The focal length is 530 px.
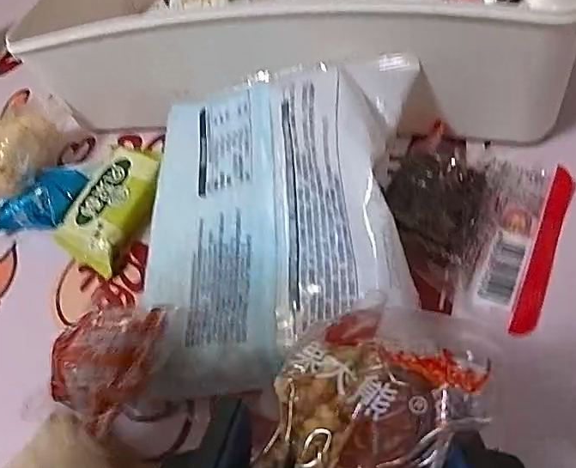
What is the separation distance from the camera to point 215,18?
0.22 meters

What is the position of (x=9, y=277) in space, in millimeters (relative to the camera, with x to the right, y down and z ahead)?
(-169, 23, 284)

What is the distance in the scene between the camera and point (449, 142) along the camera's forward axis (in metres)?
0.25

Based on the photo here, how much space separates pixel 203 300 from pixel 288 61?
0.11 metres

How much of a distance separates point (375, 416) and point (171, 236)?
0.15 metres

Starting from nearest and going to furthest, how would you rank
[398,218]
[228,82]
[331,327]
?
[331,327], [398,218], [228,82]

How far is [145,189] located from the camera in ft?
0.88

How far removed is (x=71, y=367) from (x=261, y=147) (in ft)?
0.37

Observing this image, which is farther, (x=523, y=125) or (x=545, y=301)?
(x=523, y=125)

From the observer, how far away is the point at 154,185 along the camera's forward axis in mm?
272

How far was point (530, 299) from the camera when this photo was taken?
7.82 inches

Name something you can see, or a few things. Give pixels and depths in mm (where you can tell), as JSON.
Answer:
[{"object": "dark red-edged bag", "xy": [476, 222], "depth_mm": 218}, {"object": "large pale blue packet", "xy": [253, 231], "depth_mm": 206}, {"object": "cream divided bin", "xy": [545, 85], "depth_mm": 201}, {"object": "green packet", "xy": [107, 205], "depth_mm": 267}, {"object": "clear nut-mix packet", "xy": [352, 454]}, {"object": "red clear packet", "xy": [103, 364]}]

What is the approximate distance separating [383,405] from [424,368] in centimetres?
1.2

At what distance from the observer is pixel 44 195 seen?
0.28 meters

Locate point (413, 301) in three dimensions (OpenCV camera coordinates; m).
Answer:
(0.044, 0.024, 0.180)

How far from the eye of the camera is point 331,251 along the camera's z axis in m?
0.19

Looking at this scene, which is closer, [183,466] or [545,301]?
[183,466]

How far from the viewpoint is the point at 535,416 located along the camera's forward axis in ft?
0.57
